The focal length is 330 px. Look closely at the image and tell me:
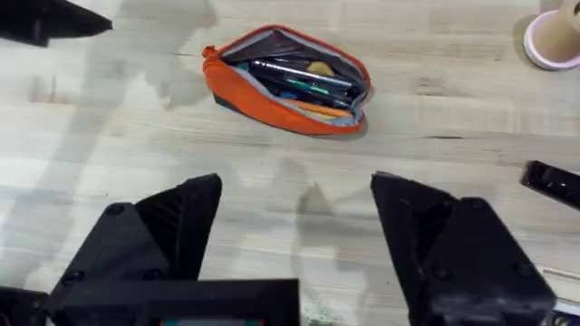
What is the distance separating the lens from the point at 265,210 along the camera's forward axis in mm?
470

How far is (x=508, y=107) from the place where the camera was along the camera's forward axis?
44.6cm

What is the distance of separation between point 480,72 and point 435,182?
0.17 m

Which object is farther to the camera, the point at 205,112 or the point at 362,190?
the point at 205,112

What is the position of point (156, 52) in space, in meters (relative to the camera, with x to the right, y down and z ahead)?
(-0.216, -0.167, 0.520)

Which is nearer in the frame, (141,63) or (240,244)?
(240,244)

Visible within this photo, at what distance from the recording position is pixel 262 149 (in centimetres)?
48.1

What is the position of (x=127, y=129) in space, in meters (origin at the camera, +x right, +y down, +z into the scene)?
(-0.256, -0.044, 0.510)

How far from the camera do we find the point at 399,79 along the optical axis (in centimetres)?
46.9

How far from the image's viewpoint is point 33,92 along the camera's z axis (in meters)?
0.54

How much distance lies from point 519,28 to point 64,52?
69.0 centimetres

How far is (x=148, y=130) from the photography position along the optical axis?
50.6 cm

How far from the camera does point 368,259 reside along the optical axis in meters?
0.45

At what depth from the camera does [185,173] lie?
49.1 cm

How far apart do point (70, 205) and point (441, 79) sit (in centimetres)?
57.9

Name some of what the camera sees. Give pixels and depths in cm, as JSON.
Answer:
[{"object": "pink cup", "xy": [555, 37], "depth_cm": 40.2}, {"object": "bag", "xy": [285, 82], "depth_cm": 45.2}]

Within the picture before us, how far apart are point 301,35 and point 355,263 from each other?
11.88 inches

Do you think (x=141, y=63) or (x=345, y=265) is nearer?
(x=345, y=265)
